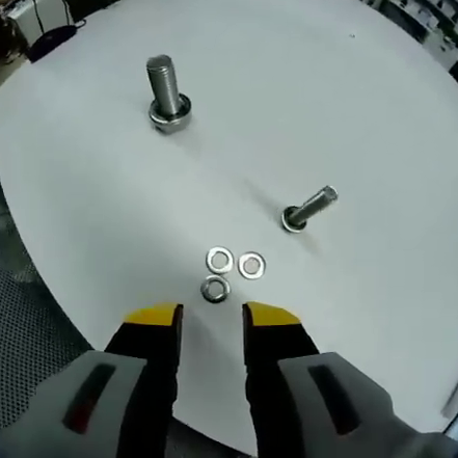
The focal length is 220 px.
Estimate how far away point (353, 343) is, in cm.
12.4
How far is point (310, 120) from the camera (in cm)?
18.5
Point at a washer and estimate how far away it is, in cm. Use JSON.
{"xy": [250, 256], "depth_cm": 15.0}
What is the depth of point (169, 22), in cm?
25.5
